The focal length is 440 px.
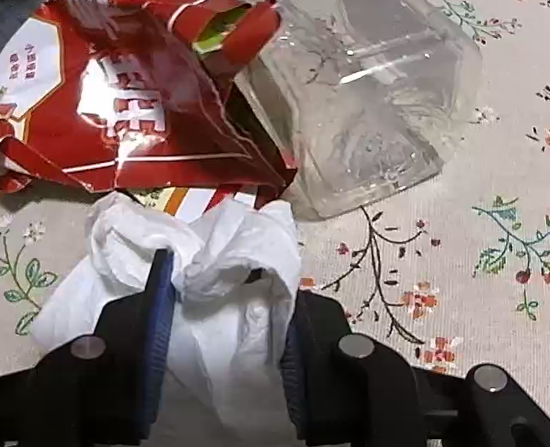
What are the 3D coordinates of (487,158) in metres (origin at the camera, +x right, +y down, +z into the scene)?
(0.079, -0.021, 0.149)

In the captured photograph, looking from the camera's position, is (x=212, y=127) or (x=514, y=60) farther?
(x=514, y=60)

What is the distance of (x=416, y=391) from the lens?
0.229 ft

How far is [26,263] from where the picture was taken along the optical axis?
0.137m

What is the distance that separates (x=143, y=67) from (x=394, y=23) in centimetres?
7.9

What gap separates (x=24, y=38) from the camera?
5.32 inches

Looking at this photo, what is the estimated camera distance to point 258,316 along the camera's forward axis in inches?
4.26

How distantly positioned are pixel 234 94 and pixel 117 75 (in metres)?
0.054

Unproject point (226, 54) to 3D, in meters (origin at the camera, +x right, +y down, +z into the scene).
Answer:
(-0.011, -0.039, 0.095)

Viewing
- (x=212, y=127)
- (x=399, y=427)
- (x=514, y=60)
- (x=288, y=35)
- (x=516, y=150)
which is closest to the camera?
(x=399, y=427)

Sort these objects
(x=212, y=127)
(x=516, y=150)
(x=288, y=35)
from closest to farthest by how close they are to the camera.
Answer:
(x=288, y=35) < (x=212, y=127) < (x=516, y=150)

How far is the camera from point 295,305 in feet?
0.321

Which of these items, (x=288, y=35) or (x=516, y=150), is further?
(x=516, y=150)

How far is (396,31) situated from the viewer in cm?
10.8

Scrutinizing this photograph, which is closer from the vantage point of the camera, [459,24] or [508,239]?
[508,239]

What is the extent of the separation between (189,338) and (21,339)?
61 mm

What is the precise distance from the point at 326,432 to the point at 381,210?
8.8 cm

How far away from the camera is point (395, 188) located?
14.7 centimetres

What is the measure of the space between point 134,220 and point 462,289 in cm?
10.0

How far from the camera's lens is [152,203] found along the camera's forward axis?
14.4cm

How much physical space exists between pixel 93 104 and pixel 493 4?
21.0cm

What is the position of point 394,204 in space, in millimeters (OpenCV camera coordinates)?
(40, -6, 144)

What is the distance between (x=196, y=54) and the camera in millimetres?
96
